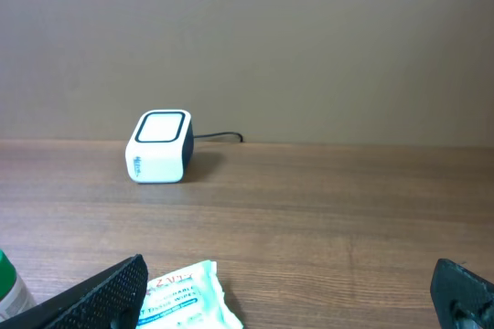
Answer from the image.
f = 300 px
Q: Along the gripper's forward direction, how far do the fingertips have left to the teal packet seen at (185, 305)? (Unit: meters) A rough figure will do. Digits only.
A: 0.10
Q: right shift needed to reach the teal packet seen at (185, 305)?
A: No.
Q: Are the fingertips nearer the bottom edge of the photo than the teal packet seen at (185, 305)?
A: No.
